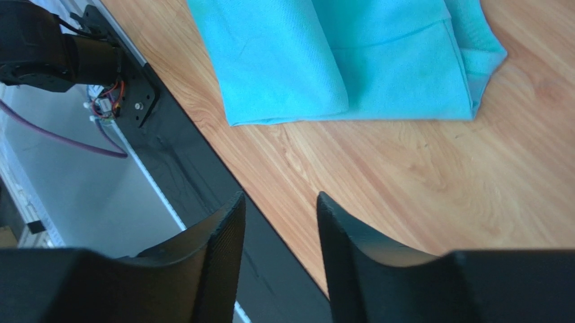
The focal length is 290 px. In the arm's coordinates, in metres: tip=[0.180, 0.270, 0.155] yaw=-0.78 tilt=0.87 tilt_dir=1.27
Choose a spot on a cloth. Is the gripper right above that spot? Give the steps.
Cloth: pixel (320, 59)
Spot straight below the gripper: (358, 160)
Error right in the image ≈ -0.019 m
Error up in the image ≈ 0.086 m
Image right, in the arm's axes = (cos(yaw), sin(yaw)) = (cos(-0.78), sin(-0.78)) = (0.711, -0.703)
Image up, in the arm's axes = (-sin(yaw), cos(yaw)) = (0.703, 0.711)
Move = error right × image right + error up × image up = -0.019 × (0.711, -0.703) + 0.086 × (0.703, 0.711) = (0.047, 0.075) m
New position = tip + move = (0.180, 0.270) + (0.047, 0.075) = (0.227, 0.345) m
Length of the move = √(0.047² + 0.075²) = 0.089 m
Lined up (within 0.02 m)? 0.089 ≥ 0.02, so no
